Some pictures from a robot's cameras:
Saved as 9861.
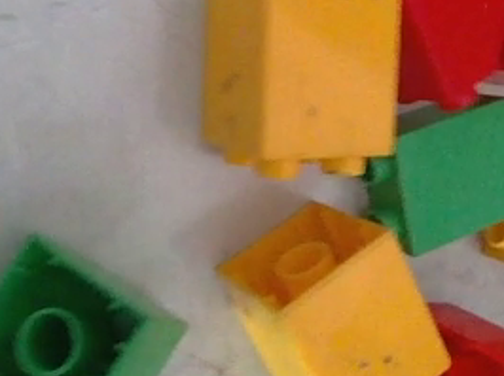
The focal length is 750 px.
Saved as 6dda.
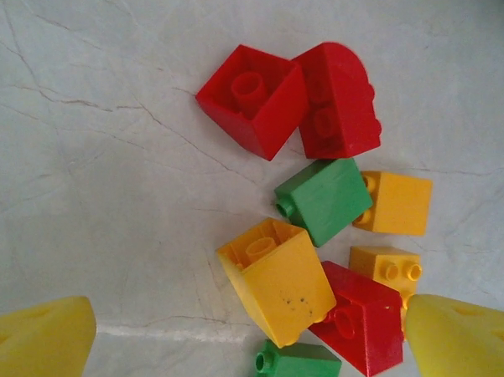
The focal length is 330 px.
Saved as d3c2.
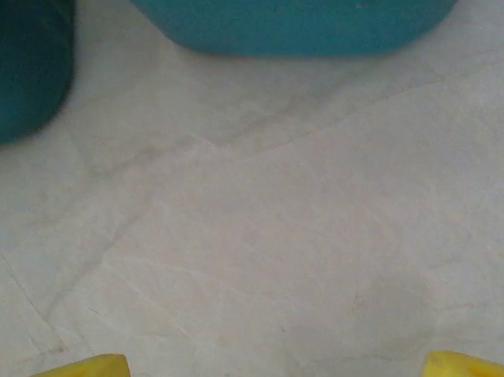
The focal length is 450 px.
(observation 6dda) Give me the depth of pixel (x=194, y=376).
5.9 in
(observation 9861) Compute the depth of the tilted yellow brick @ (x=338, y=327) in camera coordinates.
6.4 in
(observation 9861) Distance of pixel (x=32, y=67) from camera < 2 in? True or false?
False
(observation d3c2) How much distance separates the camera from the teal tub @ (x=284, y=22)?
6.3 in
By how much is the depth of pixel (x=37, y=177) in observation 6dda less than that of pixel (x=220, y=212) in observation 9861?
2.4 in
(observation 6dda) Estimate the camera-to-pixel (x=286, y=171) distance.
6.3 in
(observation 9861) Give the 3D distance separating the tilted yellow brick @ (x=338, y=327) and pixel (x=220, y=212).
1.5 in
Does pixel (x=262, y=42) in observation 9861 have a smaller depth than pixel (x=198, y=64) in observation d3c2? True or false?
True
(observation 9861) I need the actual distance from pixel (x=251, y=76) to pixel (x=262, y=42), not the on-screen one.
0.3 in
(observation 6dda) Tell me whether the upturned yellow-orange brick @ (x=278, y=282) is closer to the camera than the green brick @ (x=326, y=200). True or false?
True
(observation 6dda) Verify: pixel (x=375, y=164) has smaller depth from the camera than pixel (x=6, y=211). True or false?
False
